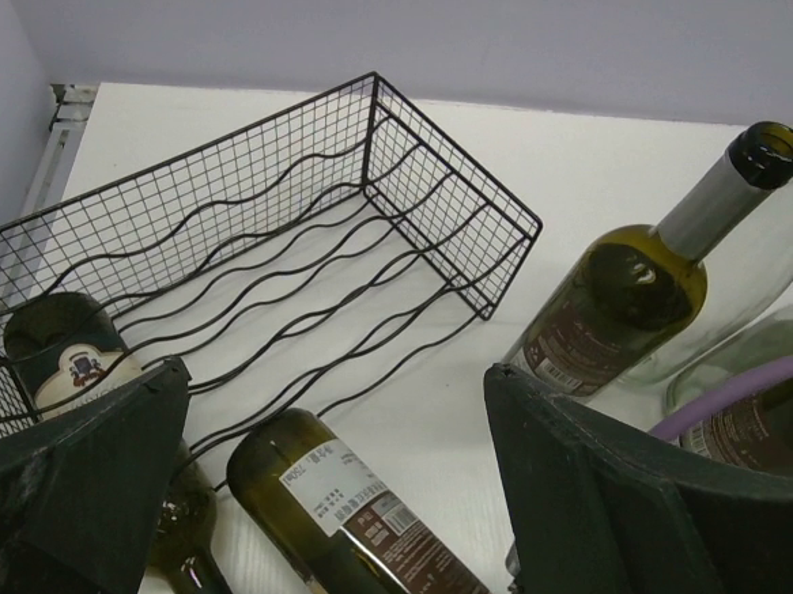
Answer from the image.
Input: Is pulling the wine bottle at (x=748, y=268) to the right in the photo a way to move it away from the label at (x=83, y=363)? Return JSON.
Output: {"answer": "yes"}
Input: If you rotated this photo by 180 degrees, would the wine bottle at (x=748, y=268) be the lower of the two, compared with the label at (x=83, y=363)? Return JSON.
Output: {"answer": "yes"}
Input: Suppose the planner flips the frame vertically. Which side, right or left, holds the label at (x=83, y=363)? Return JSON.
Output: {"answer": "left"}
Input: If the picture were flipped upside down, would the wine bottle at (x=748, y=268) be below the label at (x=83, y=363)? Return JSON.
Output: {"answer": "yes"}
